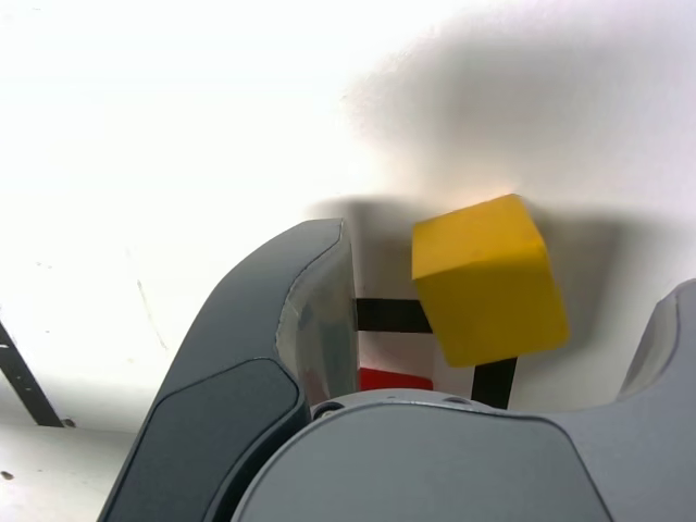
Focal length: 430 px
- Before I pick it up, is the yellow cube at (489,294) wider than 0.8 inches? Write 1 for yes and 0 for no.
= 1
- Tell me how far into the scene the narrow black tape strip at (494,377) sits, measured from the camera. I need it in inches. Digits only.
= 8.0
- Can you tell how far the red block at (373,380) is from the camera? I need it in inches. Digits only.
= 8.3
